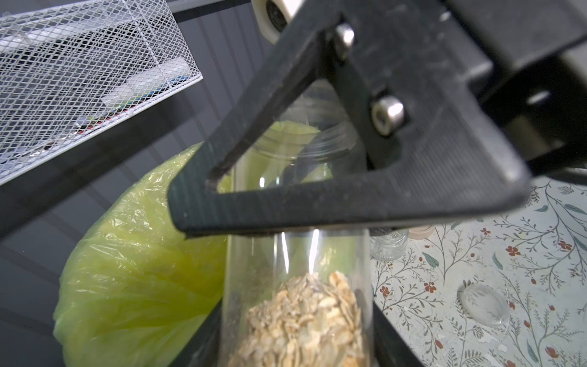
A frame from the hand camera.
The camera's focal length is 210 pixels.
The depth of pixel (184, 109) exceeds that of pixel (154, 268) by 219 mm.
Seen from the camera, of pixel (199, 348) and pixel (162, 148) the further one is pixel (162, 148).
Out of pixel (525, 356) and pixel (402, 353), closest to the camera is pixel (402, 353).
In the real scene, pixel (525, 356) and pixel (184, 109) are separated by 683 mm, point to point.
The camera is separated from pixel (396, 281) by 383 mm.
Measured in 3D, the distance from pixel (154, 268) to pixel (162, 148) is 276 mm.
